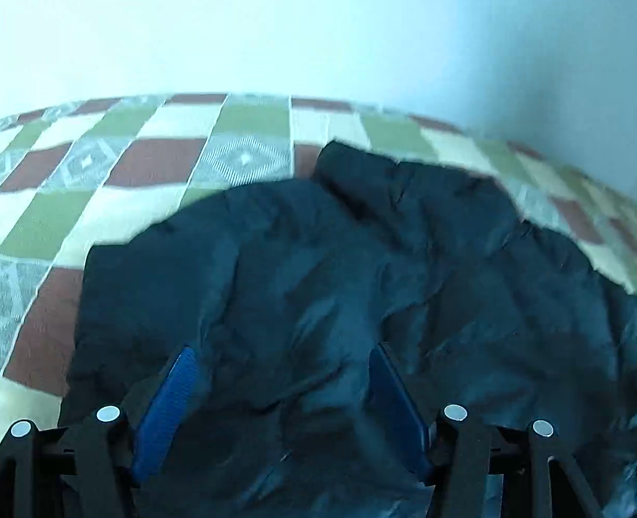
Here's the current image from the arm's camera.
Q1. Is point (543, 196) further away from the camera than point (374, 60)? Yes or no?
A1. no

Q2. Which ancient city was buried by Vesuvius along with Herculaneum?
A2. Pompeii was buried along with Herculaneum when Vesuvius erupted in AD 79.

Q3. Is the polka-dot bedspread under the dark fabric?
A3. It's checked, not polka-dot.

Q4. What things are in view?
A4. A dark puffy garment, a checked cloth, a pale wall and two gripper fingers are in view.

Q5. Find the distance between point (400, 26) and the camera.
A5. 0.431 m

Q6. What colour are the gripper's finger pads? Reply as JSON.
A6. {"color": "blue"}

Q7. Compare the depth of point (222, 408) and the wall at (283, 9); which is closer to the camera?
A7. point (222, 408)

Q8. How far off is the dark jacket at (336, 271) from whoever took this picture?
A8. 0.201 m

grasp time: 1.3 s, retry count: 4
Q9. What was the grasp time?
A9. 1.3 s

